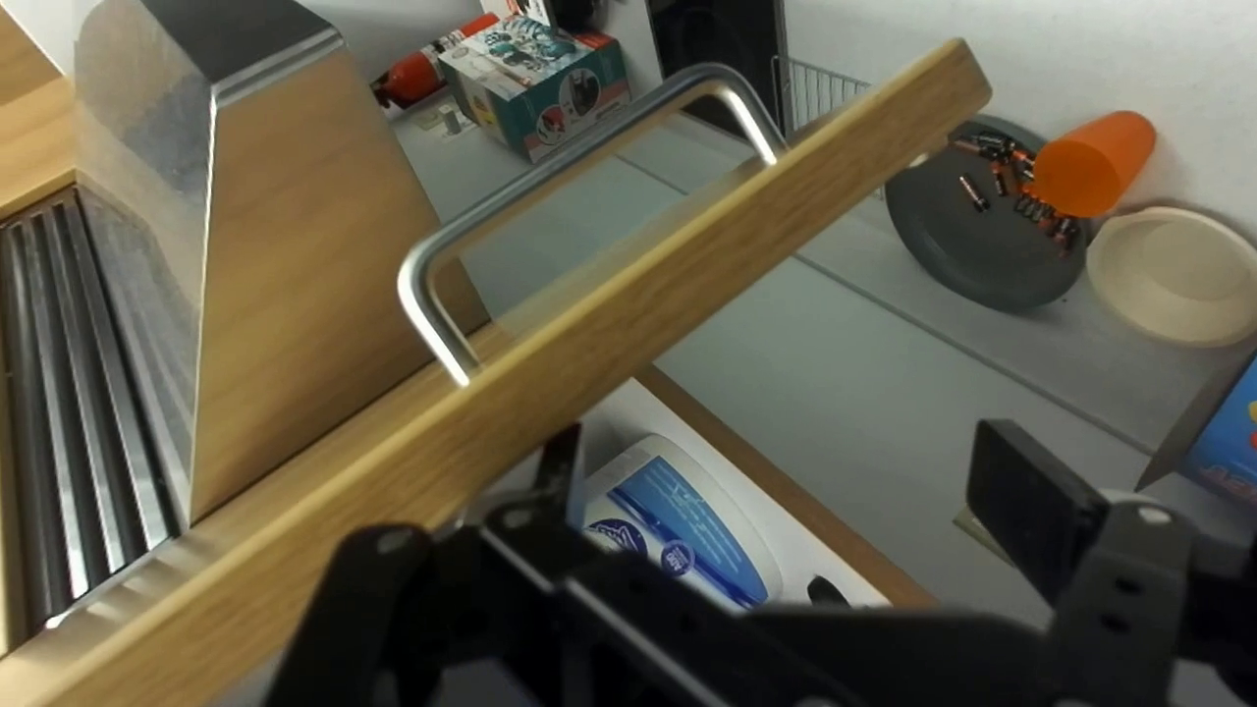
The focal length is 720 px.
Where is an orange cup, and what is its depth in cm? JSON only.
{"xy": [1088, 163], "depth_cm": 63.1}
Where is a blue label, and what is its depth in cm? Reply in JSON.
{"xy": [656, 497], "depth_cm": 52.4}
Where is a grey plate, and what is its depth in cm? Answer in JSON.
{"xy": [988, 253], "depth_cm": 86.9}
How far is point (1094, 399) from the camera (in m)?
0.817
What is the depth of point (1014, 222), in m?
0.813
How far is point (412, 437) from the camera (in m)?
0.141
